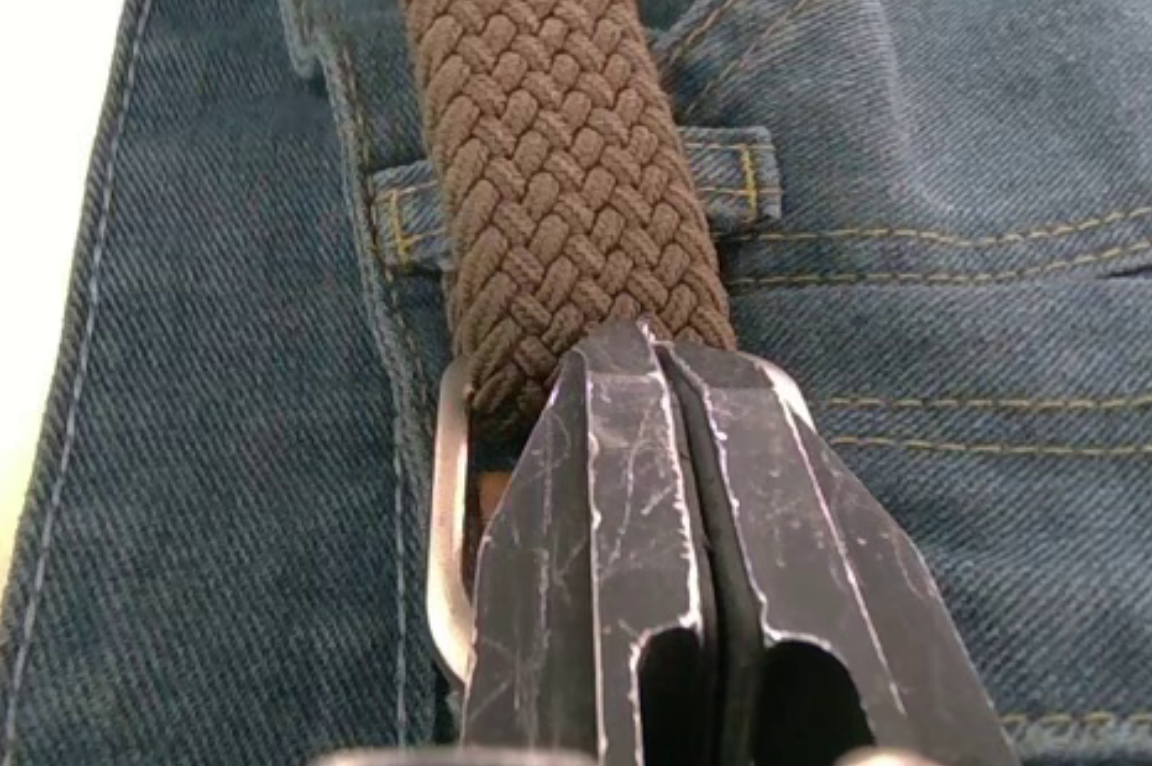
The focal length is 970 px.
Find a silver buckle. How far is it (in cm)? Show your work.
Location: (448, 512)
Opposite edges: (447, 369), (450, 680)
Size in pixels = √((450 − 447)² + (680 − 369)²) = 311 px
Real size ≈ 3.0 cm
Distance = focal length × real size ÷ size in pixels = 970 × 3.0 ÷ 311 = 9.4 cm
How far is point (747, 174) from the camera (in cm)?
12.9
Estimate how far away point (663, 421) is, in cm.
7.1
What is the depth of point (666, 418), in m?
0.072
